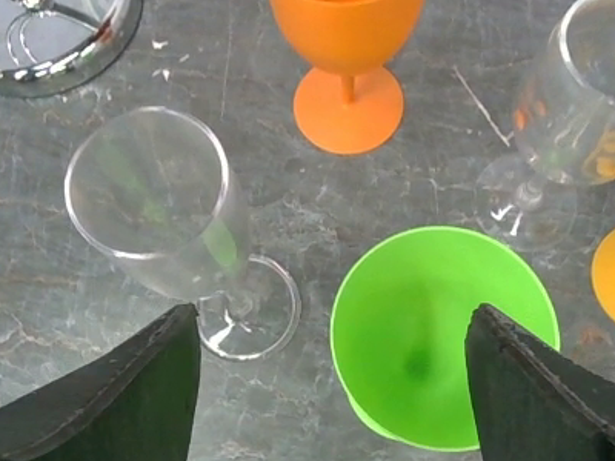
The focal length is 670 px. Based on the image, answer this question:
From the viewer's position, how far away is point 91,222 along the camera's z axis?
22.2 cm

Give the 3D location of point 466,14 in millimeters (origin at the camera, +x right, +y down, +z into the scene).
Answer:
(114, -154, 471)

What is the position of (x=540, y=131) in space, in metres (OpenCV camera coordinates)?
(0.104, -0.044, 0.292)

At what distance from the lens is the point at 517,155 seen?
43.4 centimetres

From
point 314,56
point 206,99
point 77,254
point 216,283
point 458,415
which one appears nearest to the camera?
point 216,283

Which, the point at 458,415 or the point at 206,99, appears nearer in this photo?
the point at 458,415

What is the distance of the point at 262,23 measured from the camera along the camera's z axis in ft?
1.574

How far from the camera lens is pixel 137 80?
47.2cm

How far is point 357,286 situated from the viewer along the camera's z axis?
0.257 metres

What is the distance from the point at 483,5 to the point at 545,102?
0.732 ft

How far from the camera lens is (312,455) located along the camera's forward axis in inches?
15.22

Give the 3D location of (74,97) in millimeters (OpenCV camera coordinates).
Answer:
(-162, -92, 471)

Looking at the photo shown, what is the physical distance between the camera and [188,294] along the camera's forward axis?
0.865ft

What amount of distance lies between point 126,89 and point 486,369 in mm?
400

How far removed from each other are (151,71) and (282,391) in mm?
240

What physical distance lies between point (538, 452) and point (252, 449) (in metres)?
0.319

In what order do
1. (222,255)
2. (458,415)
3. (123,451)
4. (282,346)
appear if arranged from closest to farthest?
(123,451)
(222,255)
(458,415)
(282,346)

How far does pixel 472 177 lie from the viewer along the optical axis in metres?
0.433

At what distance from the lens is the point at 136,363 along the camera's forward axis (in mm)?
107

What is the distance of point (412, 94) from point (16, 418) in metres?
0.402

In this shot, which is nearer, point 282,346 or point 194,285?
point 194,285

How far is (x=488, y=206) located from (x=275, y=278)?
0.473 ft

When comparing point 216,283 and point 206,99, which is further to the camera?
point 206,99
